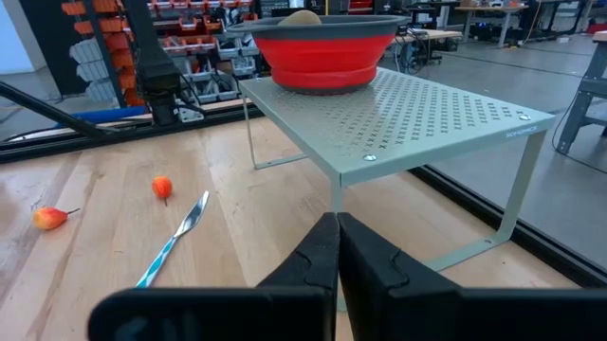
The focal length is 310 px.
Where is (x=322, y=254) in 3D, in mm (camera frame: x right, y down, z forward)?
(4, 19, 71)

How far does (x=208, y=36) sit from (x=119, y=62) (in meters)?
0.822

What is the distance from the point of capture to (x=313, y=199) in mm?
451

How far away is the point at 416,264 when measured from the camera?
0.217 feet

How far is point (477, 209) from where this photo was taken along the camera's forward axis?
1.304 feet

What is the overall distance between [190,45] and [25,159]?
1.742 meters

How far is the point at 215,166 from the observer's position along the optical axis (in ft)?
1.819

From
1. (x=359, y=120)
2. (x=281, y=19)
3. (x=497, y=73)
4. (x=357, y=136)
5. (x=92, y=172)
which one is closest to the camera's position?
(x=357, y=136)

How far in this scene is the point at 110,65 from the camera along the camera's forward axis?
7.823ft

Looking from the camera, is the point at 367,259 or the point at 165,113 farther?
the point at 165,113

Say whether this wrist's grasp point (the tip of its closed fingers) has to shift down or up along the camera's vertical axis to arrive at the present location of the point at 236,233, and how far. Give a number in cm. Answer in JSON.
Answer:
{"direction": "down", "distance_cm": 6.1}

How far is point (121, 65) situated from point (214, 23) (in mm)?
899

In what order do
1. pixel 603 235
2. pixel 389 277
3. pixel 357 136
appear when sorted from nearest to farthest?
pixel 389 277
pixel 357 136
pixel 603 235

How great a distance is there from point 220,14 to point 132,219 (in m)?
2.091

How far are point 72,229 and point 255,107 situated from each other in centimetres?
48.5

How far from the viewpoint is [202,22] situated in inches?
84.37

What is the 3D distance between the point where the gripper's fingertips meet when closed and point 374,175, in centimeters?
12.2

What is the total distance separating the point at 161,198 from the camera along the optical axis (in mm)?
468

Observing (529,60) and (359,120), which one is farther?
(529,60)

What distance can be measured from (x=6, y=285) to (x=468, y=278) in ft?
1.631

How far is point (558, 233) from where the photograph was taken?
1.562m

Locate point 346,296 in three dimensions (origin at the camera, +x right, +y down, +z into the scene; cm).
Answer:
(1.2, 3.6, 8.8)

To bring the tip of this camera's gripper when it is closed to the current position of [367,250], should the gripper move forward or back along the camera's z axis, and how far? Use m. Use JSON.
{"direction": "back", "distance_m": 0.036}

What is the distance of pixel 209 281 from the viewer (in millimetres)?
325

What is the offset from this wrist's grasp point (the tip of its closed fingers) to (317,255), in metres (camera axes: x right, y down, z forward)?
(-0.008, 0.001, -0.039)

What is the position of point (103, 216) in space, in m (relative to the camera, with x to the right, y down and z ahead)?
(-0.291, 0.065, 0.437)

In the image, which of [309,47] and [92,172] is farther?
[92,172]
